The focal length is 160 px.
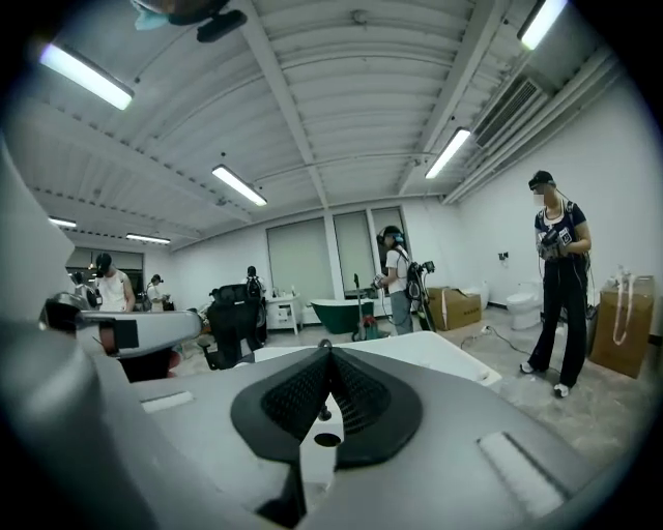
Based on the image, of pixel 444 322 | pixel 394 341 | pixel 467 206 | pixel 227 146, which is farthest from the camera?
pixel 467 206

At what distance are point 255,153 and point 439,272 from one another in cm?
407.1

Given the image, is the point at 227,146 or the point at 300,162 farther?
the point at 300,162

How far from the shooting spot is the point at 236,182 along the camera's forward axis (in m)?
1.776

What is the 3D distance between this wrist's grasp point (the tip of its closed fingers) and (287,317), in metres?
3.196

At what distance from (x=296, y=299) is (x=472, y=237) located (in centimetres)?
415.3

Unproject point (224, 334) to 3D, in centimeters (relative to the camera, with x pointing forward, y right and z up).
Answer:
(111.2, -91.3, -58.2)

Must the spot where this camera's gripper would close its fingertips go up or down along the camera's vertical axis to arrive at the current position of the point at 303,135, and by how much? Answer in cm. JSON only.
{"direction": "up", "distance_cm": 157.8}

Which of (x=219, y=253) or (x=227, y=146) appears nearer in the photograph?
(x=227, y=146)

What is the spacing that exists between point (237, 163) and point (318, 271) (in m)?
2.663

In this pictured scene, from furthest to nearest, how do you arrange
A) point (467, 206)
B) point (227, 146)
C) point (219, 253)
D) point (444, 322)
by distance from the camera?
point (219, 253) → point (467, 206) → point (444, 322) → point (227, 146)

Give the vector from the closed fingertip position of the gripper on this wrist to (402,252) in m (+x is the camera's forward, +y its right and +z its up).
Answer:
(1.441, 0.744, 0.203)

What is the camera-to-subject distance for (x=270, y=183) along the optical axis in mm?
2456

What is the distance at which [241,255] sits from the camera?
12.163 ft

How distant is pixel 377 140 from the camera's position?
5.881 ft

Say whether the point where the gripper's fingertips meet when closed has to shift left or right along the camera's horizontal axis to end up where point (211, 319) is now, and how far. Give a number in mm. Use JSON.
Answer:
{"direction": "left", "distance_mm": 969}

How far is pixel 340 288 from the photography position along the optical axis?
3.494 meters

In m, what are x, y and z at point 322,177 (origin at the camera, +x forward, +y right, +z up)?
(2.566, -0.164, 1.589)

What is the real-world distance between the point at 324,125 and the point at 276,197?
1.801 meters

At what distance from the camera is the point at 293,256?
12.206ft

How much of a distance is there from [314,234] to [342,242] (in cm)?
70.2

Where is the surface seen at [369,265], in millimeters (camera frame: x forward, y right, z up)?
(3487, 850, 19)

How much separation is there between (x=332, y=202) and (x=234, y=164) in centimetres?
208.3

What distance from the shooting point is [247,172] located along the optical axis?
2026mm

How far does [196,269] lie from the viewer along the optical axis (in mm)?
3834

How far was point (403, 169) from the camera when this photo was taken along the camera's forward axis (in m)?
2.476

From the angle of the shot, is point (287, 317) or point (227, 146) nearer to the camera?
point (227, 146)
